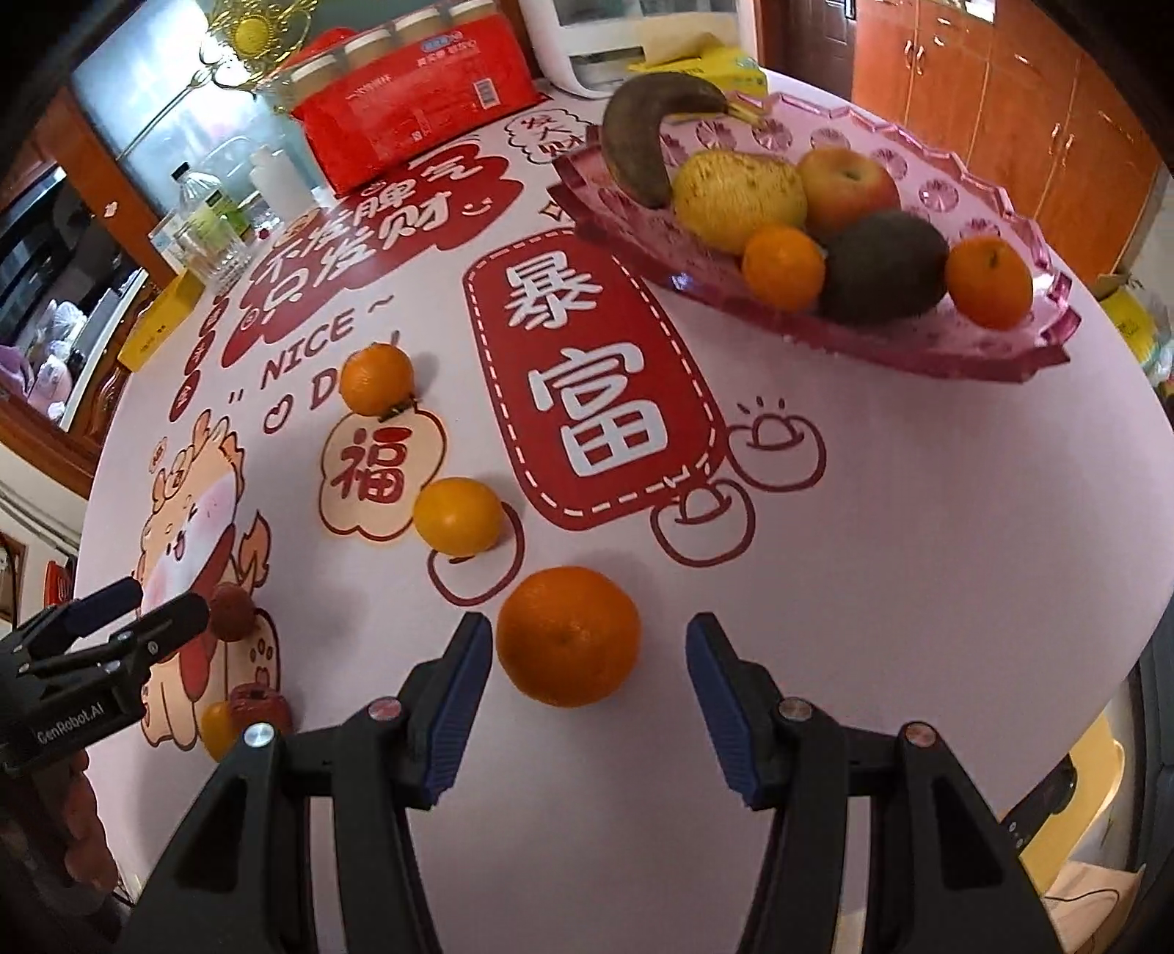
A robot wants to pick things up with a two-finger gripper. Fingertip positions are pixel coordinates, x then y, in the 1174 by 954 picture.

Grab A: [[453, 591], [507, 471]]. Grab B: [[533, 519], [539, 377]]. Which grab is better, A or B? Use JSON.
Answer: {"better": "A", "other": "misses"}

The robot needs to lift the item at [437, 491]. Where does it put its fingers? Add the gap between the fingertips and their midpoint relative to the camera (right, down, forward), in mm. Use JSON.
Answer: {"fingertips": [[465, 587], [470, 473]], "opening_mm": 50, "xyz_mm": [-49, 9, 178]}

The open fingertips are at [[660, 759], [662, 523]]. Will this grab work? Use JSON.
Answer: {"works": false, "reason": "slips"}

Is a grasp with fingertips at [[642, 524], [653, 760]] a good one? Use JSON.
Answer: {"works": false, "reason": "slips"}

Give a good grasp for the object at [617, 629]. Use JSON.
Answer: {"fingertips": [[539, 728], [617, 554]]}

